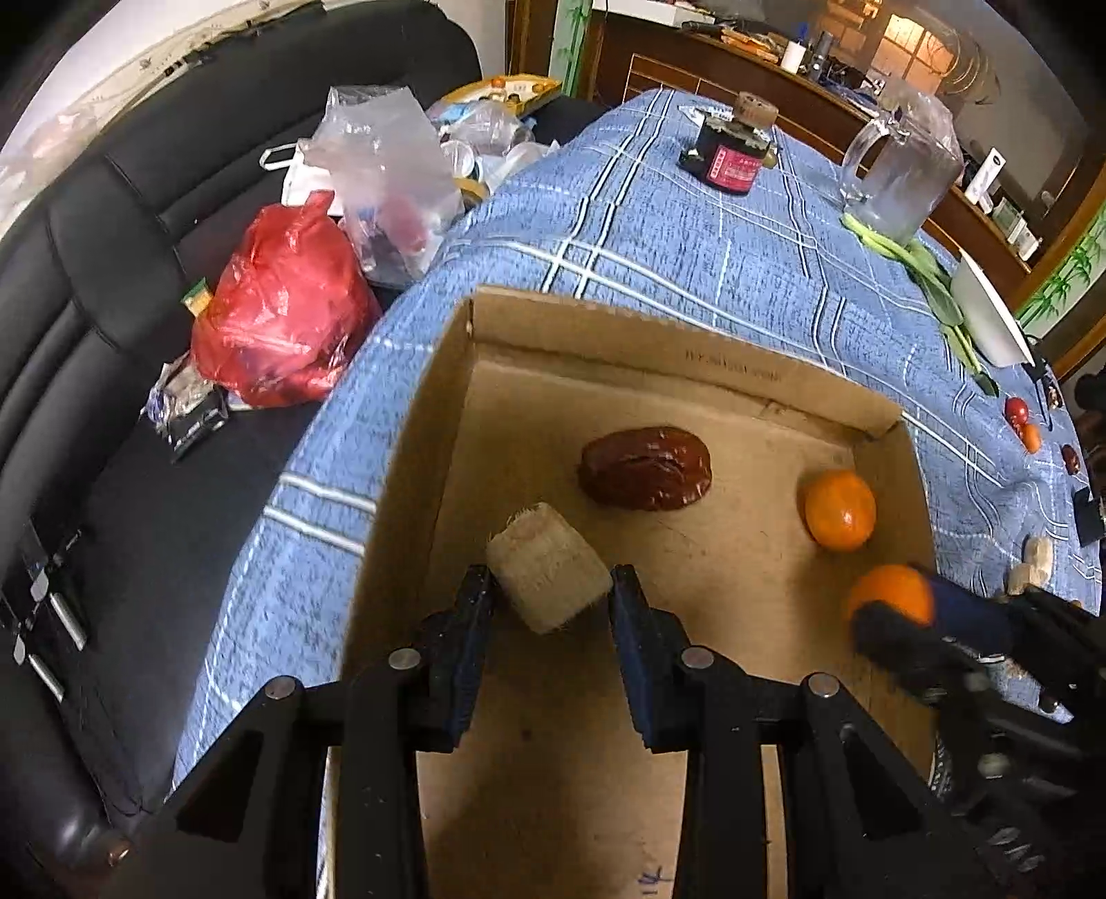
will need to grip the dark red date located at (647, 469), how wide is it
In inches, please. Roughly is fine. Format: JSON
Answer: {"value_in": 1}
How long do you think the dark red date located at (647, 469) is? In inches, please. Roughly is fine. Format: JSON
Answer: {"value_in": 2}
